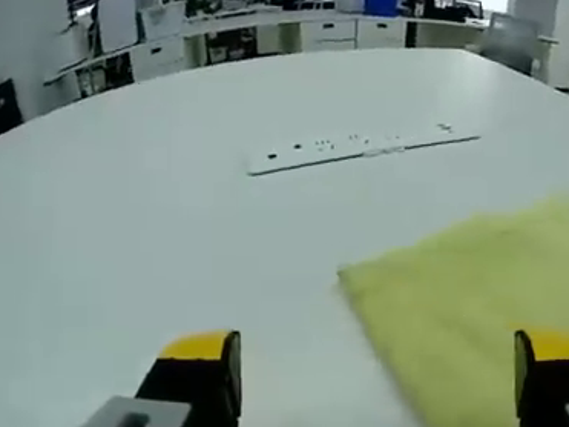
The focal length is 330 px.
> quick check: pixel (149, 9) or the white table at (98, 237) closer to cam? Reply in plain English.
The white table at (98, 237) is nearer.
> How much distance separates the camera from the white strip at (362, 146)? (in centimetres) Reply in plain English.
Close to 36.5 centimeters.
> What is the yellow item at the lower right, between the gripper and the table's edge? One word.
Cloth
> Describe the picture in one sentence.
A gripper with yellow-and-black fingers is over a white table holding a yellow cloth and a long white strip, with office desks and drawers in the background.
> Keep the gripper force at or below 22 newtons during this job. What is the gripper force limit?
The gripper force limit is 22 newtons.
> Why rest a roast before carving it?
Resting lets the juices settle so less is lost when the meat is cut.
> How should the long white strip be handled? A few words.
Grip its sides; keep it dry.
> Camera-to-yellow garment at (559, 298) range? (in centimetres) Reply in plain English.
About 15.7 centimeters.
